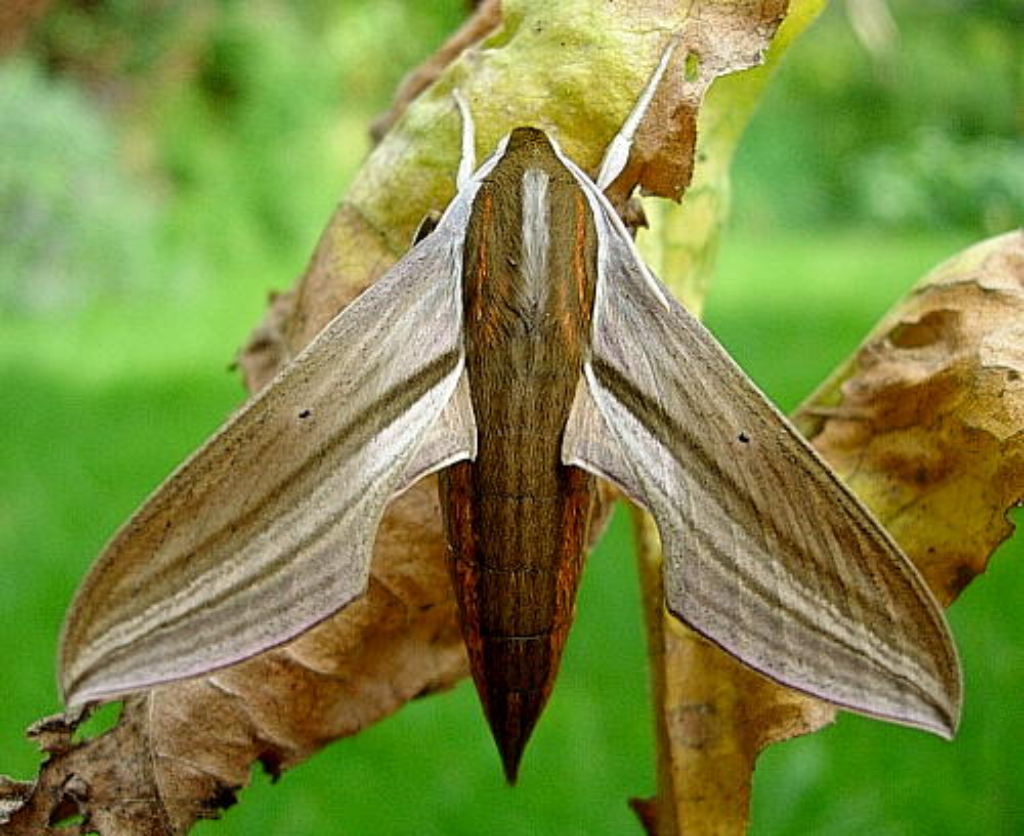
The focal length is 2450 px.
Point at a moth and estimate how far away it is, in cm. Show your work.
Location: (521, 472)
Edge pixels: (183, 466), (865, 509)
Apparent size = √((865 − 183)² + (509 − 466)²) = 683 px
True size ≈ 5.1 cm
Depth = focal length × true size ÷ apparent size = 2450 × 5.1 ÷ 683 = 18.3 cm
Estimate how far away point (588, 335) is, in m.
0.186
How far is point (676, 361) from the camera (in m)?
0.188
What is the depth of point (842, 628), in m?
0.180
